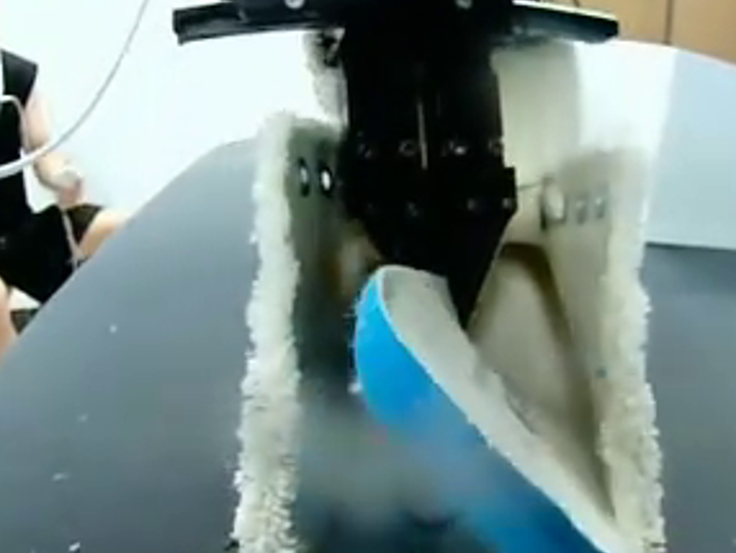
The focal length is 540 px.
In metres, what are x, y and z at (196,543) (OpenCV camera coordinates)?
(-0.050, 0.070, 0.132)

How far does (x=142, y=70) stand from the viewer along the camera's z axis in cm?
145.5

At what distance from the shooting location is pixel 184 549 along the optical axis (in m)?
0.13

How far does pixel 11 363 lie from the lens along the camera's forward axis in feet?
0.73

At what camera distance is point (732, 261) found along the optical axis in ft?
1.07

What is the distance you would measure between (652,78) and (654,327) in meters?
0.19

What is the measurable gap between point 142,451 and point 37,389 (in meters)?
0.08

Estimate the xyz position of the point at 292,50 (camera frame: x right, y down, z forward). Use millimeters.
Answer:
(-230, -645, 1446)

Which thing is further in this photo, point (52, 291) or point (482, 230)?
point (52, 291)

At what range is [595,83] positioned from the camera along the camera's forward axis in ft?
1.35

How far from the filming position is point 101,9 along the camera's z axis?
4.467ft

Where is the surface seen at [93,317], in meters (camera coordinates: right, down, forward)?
(-0.143, 0.015, 0.258)

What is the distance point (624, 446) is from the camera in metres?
0.08

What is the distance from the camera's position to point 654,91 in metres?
0.32

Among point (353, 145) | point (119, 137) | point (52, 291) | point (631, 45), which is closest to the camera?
point (353, 145)

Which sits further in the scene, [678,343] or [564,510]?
[678,343]

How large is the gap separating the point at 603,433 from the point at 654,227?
308 millimetres

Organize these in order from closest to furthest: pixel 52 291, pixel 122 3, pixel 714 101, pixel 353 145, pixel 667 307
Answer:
pixel 353 145
pixel 667 307
pixel 714 101
pixel 52 291
pixel 122 3

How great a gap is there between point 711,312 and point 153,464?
0.912 feet

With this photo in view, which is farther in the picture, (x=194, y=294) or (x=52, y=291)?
(x=52, y=291)

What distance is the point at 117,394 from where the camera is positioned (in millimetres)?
196

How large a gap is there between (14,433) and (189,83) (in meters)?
1.50

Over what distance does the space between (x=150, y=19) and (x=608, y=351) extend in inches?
65.55
